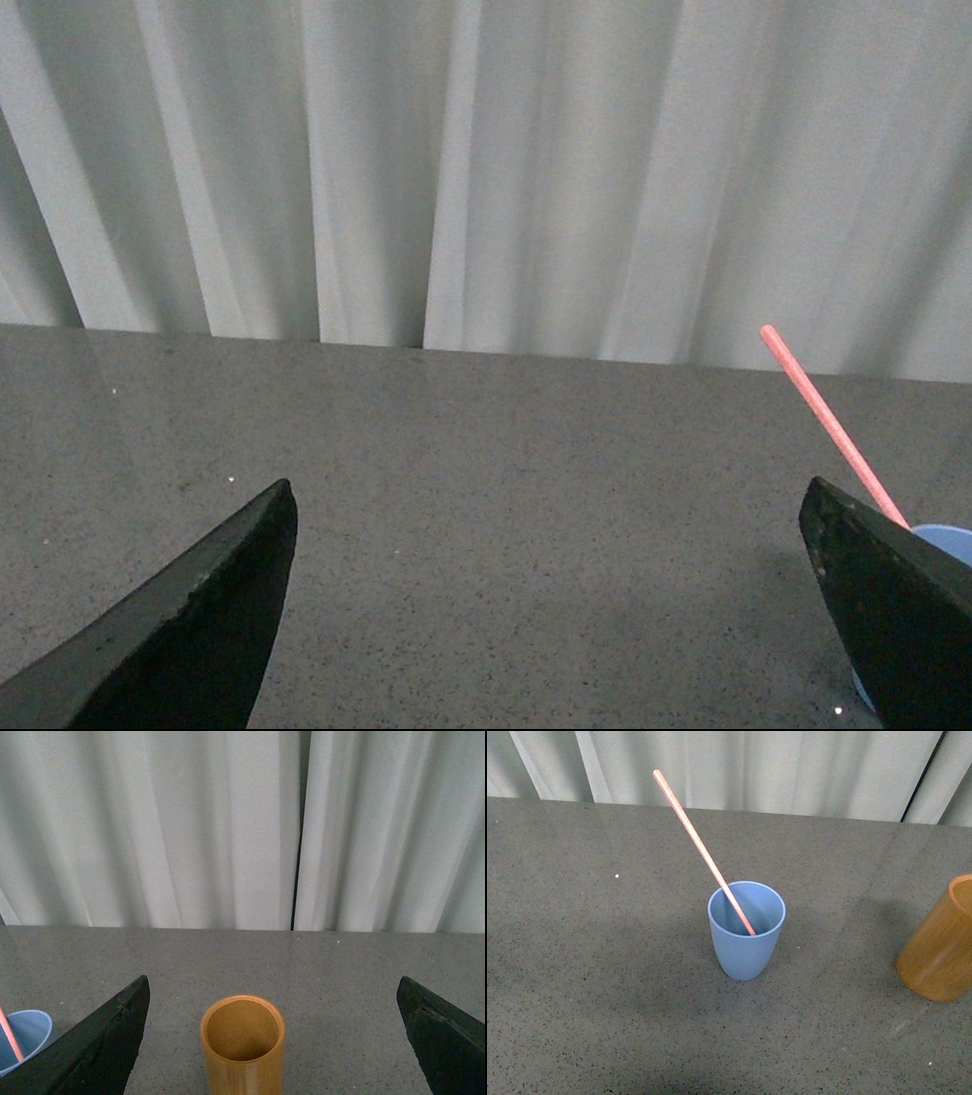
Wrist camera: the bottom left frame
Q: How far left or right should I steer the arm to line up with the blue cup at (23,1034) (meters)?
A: Looks like 0.255 m left.
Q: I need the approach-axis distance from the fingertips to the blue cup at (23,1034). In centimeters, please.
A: Still 14.7 cm.
